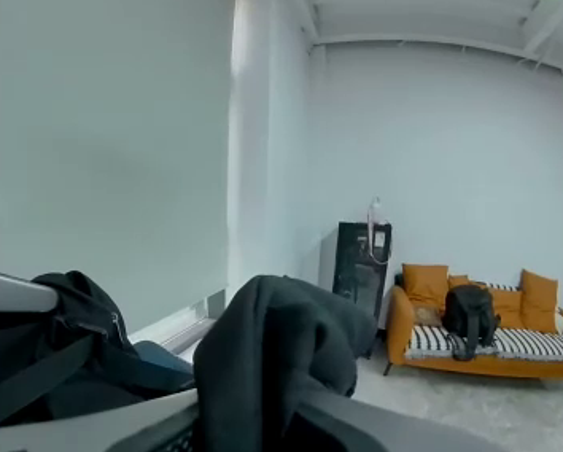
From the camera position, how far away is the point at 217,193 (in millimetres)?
1139

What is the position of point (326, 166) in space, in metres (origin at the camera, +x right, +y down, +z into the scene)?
(0.389, -0.512, 2.058)

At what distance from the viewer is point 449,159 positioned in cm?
173.9

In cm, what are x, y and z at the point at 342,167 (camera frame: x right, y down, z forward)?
(51.6, -49.2, 202.0)

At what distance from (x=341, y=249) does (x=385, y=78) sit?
4.900ft

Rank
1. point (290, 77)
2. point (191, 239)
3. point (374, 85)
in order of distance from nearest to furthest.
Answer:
point (191, 239), point (290, 77), point (374, 85)

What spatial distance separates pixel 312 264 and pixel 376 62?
6.077 feet

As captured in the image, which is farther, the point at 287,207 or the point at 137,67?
the point at 287,207

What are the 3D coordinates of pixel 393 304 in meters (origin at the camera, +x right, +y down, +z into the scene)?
(0.857, 0.572, 1.683)

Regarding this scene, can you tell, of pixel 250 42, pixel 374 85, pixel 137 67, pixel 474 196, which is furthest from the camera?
pixel 374 85

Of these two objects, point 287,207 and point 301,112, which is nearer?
point 287,207

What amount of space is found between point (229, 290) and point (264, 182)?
0.62m

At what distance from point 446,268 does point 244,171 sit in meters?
1.70

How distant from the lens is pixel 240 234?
124.0cm

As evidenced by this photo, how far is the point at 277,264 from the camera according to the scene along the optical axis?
1.42 metres

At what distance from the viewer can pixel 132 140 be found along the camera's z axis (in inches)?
26.25

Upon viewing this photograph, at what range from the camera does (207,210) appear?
1.07 metres

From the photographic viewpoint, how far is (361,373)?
1.46 metres

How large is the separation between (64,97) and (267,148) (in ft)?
2.86

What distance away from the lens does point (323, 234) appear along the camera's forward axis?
2.08 meters

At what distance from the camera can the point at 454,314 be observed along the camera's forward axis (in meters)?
1.33

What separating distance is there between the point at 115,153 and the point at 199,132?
17.16 inches

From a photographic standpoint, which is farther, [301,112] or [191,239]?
[301,112]
